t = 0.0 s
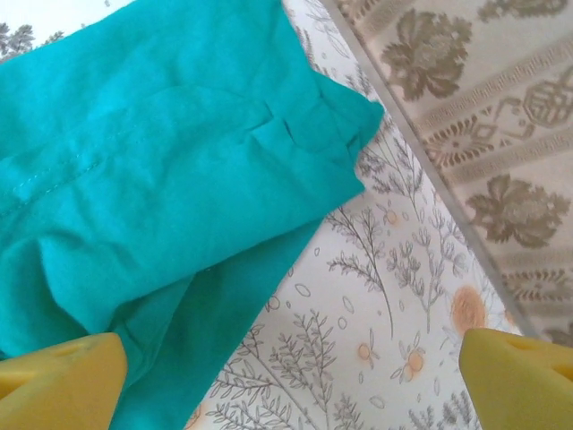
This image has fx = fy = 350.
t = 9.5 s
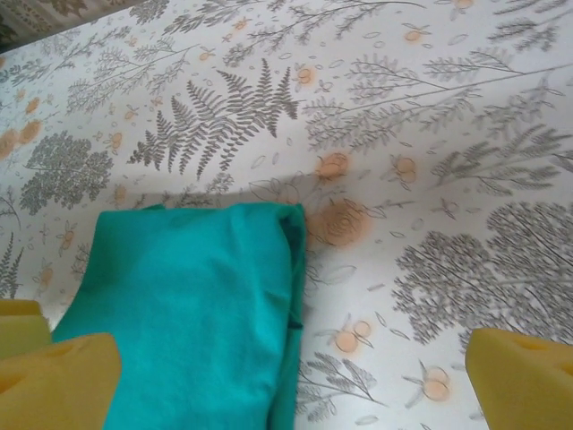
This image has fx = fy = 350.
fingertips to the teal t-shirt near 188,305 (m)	0.114
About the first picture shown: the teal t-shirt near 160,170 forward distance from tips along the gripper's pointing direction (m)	0.071
